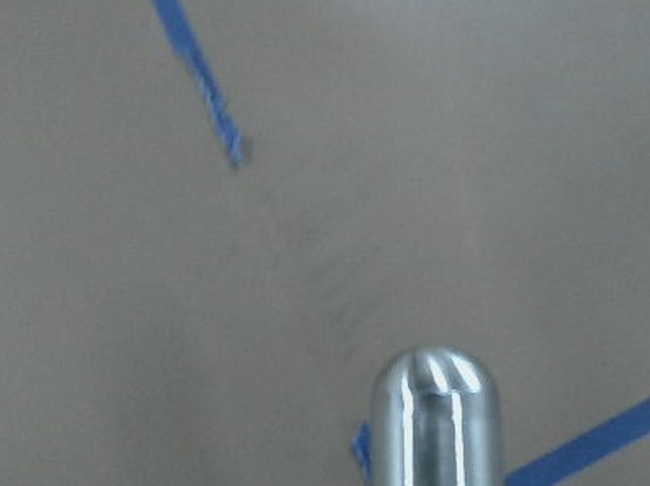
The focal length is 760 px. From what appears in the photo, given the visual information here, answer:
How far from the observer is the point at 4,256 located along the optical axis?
0.29 metres

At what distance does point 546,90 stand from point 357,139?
0.07 metres

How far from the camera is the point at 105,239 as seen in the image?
0.28 m

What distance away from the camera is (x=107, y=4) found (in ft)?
1.02

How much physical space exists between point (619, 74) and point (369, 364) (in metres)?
0.14

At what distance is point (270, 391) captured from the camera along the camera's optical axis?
10.30 inches

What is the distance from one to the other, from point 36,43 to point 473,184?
0.594ft

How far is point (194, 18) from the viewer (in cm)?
30.6

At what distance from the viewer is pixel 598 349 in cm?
25.1

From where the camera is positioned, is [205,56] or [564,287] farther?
[205,56]

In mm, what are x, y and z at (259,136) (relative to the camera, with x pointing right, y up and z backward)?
(-24, 40, -288)

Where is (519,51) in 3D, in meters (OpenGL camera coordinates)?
(0.074, 0.073, -0.284)

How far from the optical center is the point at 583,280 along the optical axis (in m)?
0.26

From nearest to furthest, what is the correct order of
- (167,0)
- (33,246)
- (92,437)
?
(92,437) → (33,246) → (167,0)

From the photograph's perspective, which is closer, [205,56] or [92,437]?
[92,437]

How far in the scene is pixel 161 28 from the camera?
306 millimetres

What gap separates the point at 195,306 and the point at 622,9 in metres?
0.20

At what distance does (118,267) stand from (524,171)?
15.1cm

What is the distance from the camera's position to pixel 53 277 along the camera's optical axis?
283 millimetres

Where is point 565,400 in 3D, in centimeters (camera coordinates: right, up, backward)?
(8.0, -5.2, -24.8)

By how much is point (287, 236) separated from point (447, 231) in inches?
2.27

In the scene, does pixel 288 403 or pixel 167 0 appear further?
pixel 167 0

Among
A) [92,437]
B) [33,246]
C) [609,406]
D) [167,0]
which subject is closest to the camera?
[609,406]
